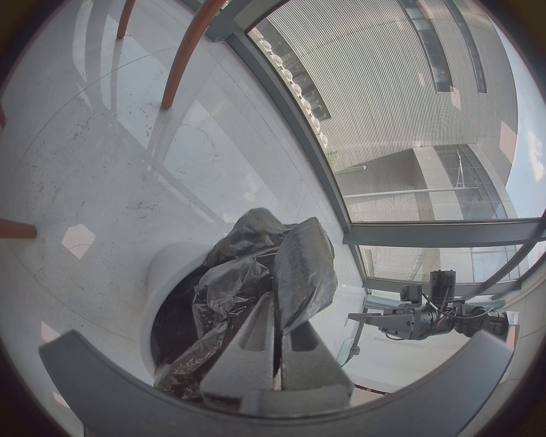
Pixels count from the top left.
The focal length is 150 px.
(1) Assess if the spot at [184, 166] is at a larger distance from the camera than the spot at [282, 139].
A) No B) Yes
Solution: A) No
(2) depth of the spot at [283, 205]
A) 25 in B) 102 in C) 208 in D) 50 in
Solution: A) 25 in
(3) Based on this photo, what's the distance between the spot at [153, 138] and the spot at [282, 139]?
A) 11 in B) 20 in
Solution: B) 20 in
